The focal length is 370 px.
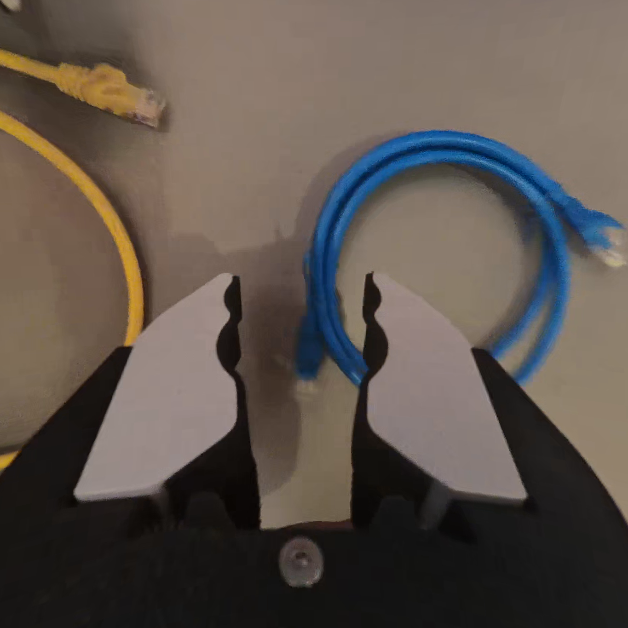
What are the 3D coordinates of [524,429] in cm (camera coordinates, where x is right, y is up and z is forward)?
(4.1, -2.2, 7.4)

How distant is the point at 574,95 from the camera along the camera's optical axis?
171 mm

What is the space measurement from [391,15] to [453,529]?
0.189m

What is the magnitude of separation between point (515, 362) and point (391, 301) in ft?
0.398

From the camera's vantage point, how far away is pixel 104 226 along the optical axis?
0.161m

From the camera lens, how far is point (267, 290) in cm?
17.5

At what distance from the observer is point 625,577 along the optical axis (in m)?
0.054

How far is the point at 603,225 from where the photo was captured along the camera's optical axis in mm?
164

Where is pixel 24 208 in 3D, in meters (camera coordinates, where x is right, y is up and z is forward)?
(-0.126, 0.046, 0.156)

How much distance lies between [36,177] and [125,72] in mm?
58

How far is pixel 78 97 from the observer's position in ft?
0.471

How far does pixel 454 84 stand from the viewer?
165 mm

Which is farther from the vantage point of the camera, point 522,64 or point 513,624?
point 522,64

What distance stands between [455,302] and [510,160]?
67 mm

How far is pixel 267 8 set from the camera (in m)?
0.150

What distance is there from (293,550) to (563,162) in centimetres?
20.3

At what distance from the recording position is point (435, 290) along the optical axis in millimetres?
184

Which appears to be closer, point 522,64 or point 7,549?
point 7,549

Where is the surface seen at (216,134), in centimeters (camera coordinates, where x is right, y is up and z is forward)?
(-4.3, 7.9, 15.9)

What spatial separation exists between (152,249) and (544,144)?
18.8 cm
